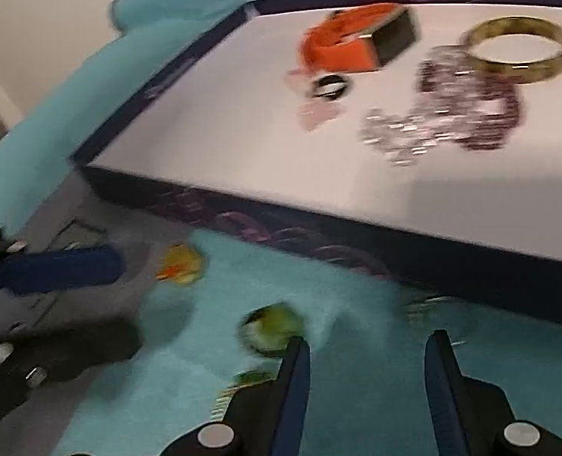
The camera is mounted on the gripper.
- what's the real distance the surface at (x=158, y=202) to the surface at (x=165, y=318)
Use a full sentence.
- A straight line from the surface at (x=158, y=202) to the surface at (x=165, y=318) would be 5.8 centimeters long.
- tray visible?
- Yes.
